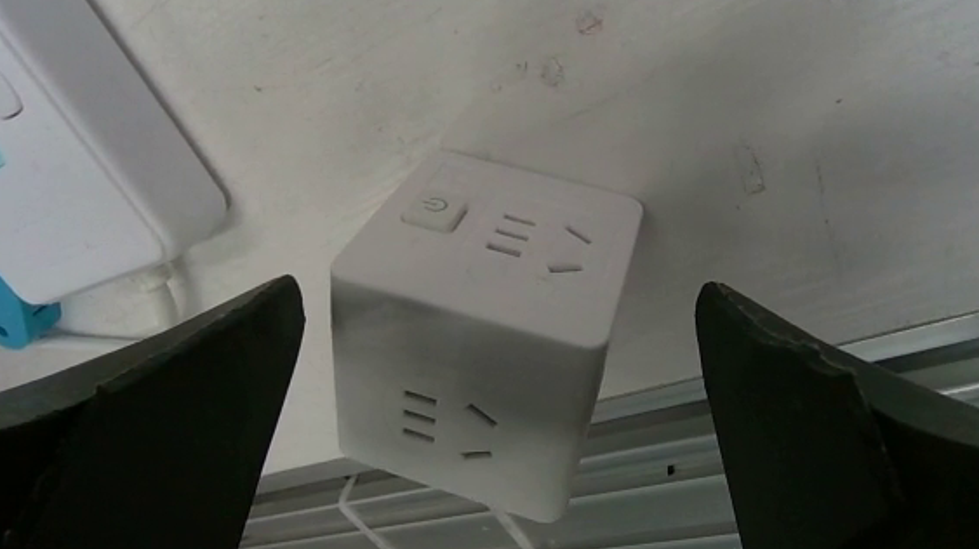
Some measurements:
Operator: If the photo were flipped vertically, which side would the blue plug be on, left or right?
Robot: Left
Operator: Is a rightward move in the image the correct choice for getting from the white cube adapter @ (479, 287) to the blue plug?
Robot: No
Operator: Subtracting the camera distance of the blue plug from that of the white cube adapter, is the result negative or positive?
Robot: Negative
